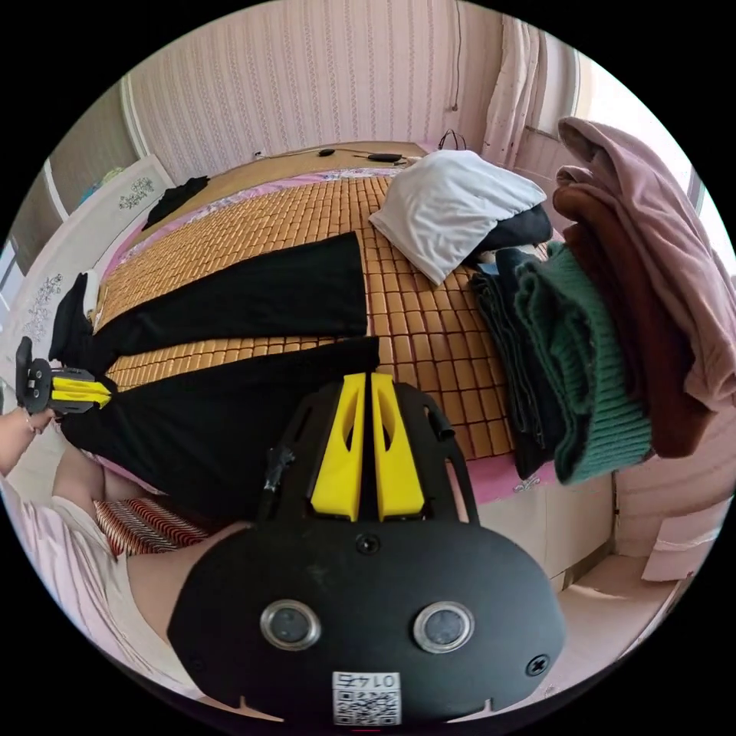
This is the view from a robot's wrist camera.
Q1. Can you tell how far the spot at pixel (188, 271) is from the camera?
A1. 38.5 cm

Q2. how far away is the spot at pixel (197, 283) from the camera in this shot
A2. 34.5 cm

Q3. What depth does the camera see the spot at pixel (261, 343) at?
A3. 27.3 cm

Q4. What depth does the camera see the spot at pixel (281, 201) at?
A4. 48.9 cm

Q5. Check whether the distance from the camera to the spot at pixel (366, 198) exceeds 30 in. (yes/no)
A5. no

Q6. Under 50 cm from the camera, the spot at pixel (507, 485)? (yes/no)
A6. yes

